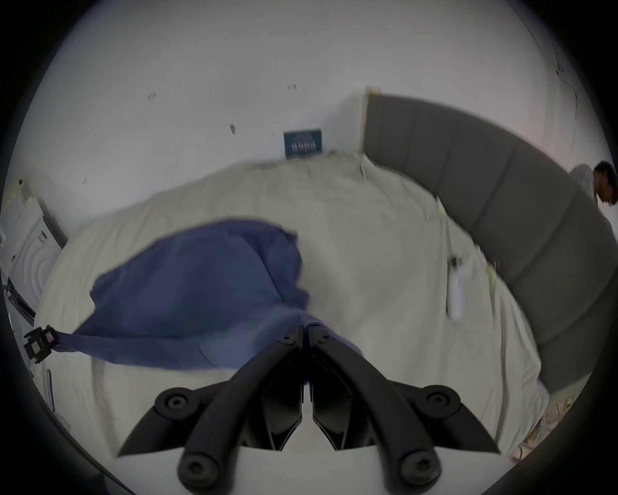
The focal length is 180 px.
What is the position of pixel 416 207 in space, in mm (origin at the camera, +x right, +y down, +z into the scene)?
(261, -99, 392)

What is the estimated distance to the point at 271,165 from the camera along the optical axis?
635mm

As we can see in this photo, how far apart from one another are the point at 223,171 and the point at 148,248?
1.442ft

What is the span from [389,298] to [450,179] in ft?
1.061

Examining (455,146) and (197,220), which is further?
(197,220)

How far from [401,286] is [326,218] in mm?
204

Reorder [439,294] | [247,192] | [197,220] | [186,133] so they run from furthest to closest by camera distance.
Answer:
[186,133] > [247,192] > [197,220] > [439,294]

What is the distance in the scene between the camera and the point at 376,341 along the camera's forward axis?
0.214m

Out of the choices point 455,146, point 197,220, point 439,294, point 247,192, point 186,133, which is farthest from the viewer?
point 186,133

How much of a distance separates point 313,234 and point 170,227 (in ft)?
1.282

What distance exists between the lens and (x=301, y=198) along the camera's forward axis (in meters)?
0.443

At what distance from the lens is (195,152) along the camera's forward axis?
25.41 inches

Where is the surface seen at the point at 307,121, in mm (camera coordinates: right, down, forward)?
(-7, -579, 706)

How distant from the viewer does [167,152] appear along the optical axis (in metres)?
0.587

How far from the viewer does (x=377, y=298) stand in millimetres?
255

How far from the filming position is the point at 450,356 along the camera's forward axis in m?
0.184

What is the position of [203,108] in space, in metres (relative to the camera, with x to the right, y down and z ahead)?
(-0.435, -0.576, 0.526)

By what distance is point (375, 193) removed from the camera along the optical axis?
44.1cm

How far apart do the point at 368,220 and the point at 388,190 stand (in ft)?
0.500

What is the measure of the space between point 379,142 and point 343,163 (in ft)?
0.507

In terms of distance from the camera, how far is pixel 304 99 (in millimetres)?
629

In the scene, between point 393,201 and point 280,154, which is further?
point 280,154

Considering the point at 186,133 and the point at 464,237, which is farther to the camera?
the point at 186,133
